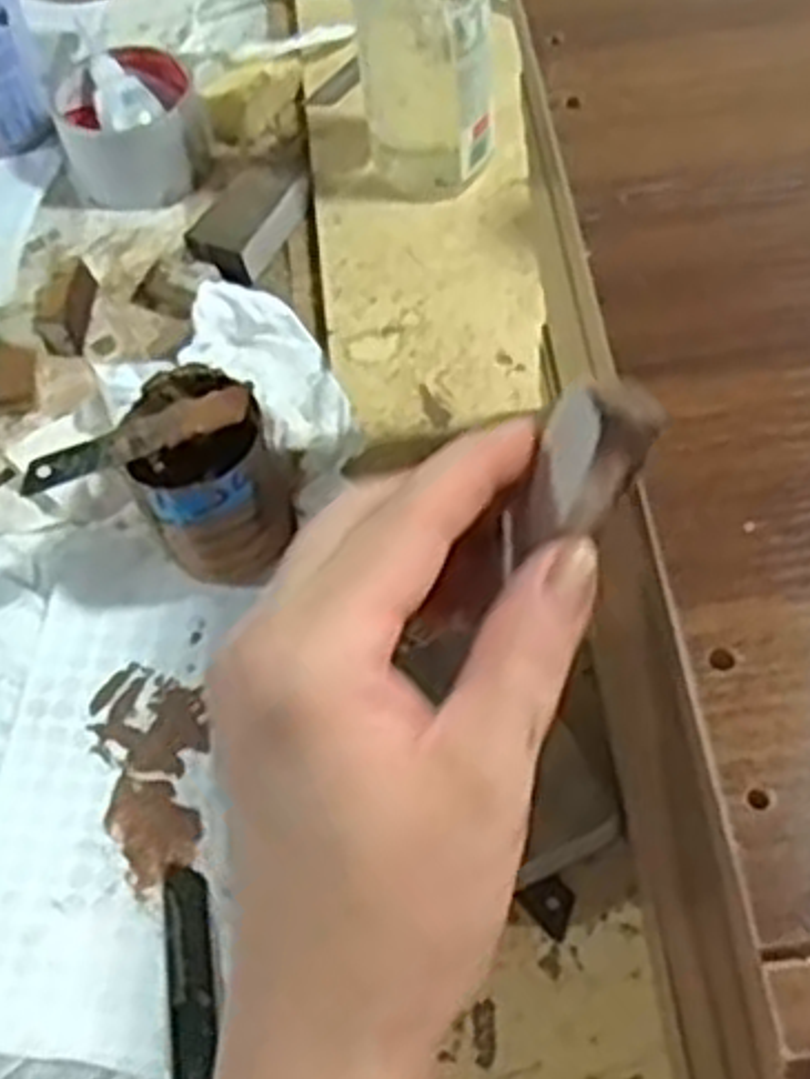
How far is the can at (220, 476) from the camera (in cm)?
58.2
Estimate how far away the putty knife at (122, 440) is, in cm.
55.4
